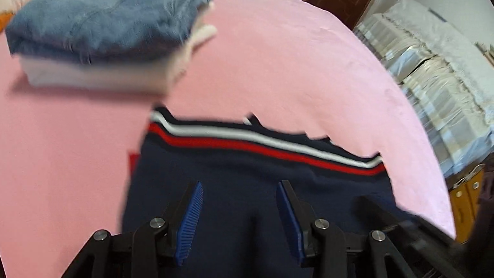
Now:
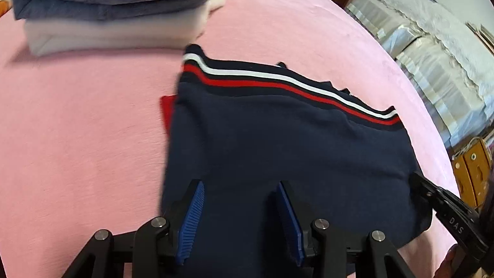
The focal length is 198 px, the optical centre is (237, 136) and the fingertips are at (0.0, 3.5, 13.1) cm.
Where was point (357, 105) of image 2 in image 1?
[335, 155]
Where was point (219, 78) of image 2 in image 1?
[181, 139]
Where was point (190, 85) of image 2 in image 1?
[152, 145]
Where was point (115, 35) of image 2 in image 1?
[97, 78]
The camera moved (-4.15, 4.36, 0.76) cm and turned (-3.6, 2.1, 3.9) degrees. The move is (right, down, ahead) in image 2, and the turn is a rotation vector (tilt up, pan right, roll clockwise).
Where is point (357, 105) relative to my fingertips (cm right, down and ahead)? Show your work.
Same point in image 1: (335, 155)
Lens distortion: too large to triangulate
Depth by eye: about 21.1 cm
Right of the camera: about 14.8 cm
Down from the camera: about -3.9 cm
From the fingertips = (right, down, depth) - fingertips = (14.8, -3.9, 21.1) - (0.0, 3.5, 13.1) = (14.8, -7.4, 8.0) cm
Would the fingertips close on that exact spot? no
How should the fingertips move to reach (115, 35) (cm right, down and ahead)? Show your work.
Same point in image 1: (97, 78)
Lens distortion: too large to triangulate
Depth by eye: about 16.1 cm
Right of the camera: about -13.1 cm
Down from the camera: about -10.9 cm
From the fingertips = (right, down, depth) - fingertips = (-13.1, -10.9, 16.1) - (0.0, 3.5, 13.1) = (-13.1, -14.4, 3.0) cm
Would the fingertips close on that exact spot? no
